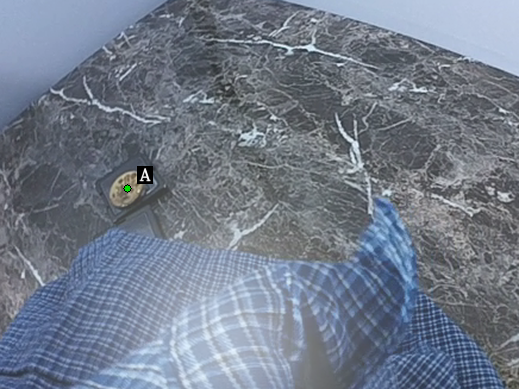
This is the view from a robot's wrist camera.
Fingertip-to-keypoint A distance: 350 mm.
